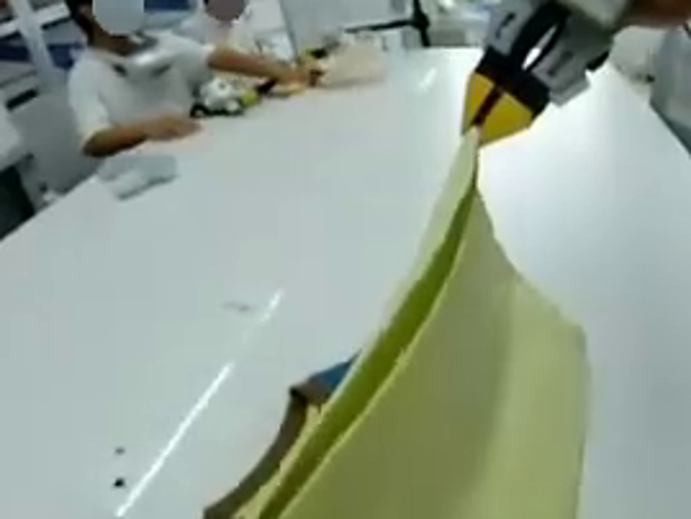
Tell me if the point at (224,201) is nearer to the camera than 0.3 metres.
No
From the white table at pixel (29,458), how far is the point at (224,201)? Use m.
0.497 metres
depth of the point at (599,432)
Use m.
0.350 metres
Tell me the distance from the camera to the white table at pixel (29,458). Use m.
0.365 metres
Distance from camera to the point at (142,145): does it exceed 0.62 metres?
Yes
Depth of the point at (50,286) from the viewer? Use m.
0.644 metres
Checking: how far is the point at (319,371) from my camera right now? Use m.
0.432 metres
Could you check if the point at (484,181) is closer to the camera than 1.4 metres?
Yes
